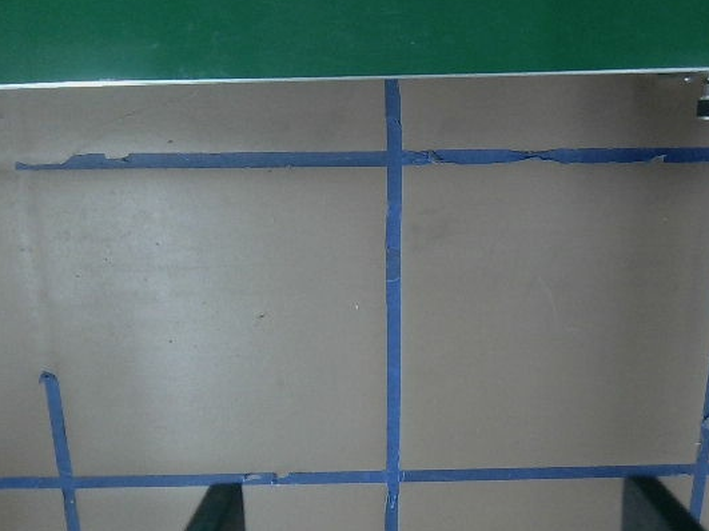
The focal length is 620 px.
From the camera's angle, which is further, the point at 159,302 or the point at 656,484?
the point at 159,302

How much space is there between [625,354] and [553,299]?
0.228 ft

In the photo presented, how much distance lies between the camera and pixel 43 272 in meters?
0.434

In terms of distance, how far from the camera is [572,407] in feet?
1.475

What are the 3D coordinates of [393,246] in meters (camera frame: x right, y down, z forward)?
(0.027, -0.013, 0.423)

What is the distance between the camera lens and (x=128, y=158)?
413mm

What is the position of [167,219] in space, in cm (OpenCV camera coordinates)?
(-12.5, -3.1, 42.3)

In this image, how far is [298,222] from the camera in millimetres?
421

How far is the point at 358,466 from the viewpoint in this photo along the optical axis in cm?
46.6

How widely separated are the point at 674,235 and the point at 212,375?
0.340 metres

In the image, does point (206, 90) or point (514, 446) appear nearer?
point (206, 90)

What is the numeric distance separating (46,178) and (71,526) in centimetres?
26.7

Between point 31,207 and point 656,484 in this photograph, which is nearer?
point 656,484

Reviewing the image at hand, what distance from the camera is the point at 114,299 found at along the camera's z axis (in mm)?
438

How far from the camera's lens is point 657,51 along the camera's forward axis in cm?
31.9

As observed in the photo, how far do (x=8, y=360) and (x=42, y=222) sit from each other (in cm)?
10.7

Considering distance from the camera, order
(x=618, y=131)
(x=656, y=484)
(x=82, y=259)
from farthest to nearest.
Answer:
(x=82, y=259), (x=618, y=131), (x=656, y=484)

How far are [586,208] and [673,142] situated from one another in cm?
7.1

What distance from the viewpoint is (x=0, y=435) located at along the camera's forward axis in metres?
0.466

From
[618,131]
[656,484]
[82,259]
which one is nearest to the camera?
[656,484]

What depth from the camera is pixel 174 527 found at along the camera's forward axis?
482 millimetres

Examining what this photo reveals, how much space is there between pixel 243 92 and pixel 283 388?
0.683ft

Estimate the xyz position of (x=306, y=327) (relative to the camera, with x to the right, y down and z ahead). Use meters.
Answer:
(-0.034, 0.044, 0.439)
